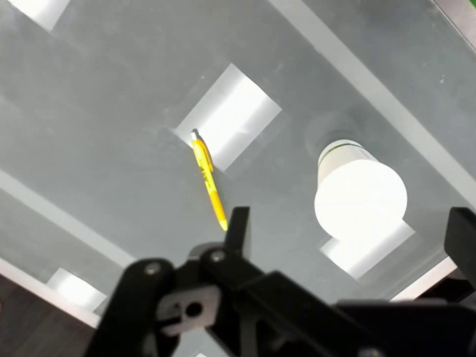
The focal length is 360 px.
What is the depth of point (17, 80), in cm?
41.1
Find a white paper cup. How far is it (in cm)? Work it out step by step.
Location: (361, 201)
Edge pixels: (318, 187), (407, 196)
Apparent size = sqrt((407 - 318)^2 + (196 - 187)^2) = 89 px
True size: about 8.8 cm
Depth = focal length * true size / apparent size = 360 * 8.8 / 89 = 35.6 cm
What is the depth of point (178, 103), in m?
0.42
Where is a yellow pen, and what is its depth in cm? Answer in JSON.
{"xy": [202, 154], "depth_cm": 44.1}
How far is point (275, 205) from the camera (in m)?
0.48
